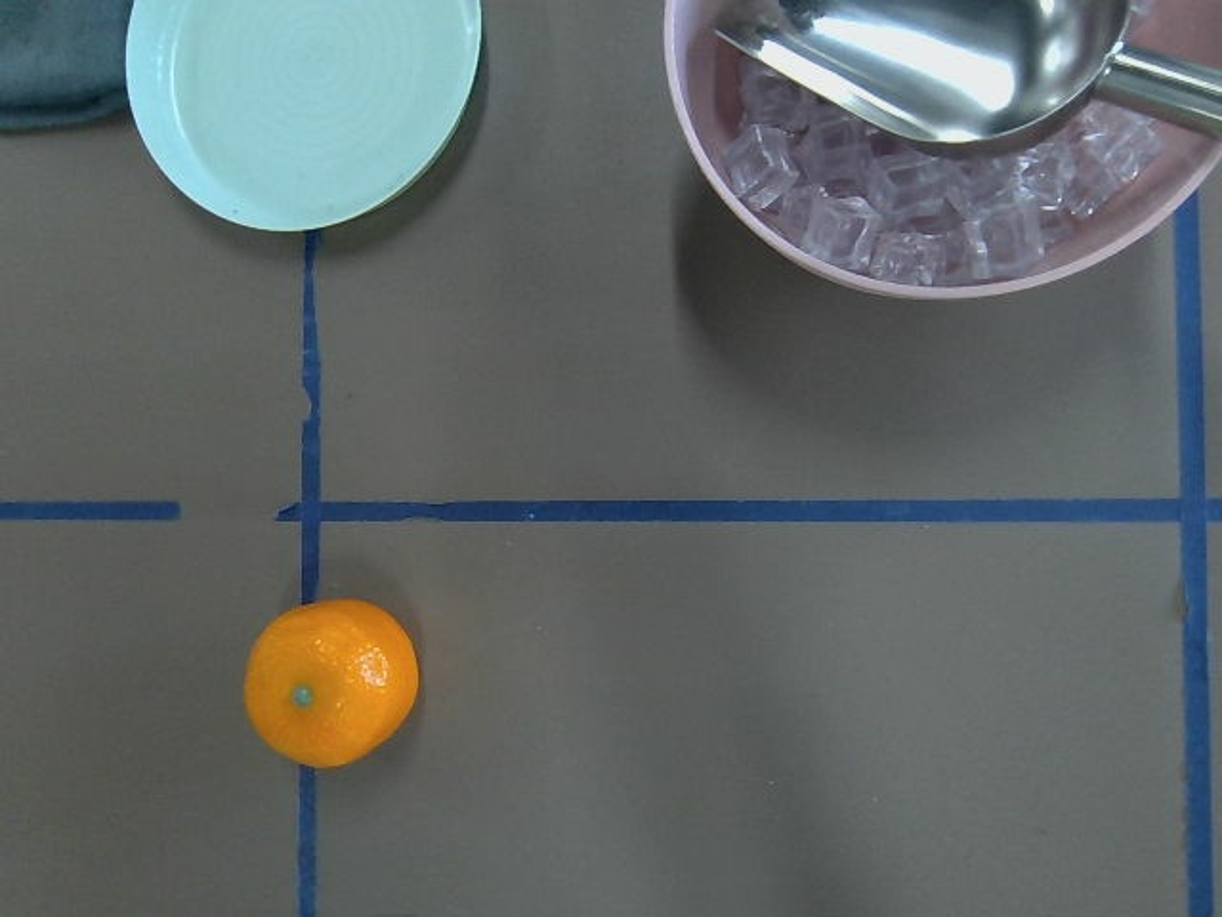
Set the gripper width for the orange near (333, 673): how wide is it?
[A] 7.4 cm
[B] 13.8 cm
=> A
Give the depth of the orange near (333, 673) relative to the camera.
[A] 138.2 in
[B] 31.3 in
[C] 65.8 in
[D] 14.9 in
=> D
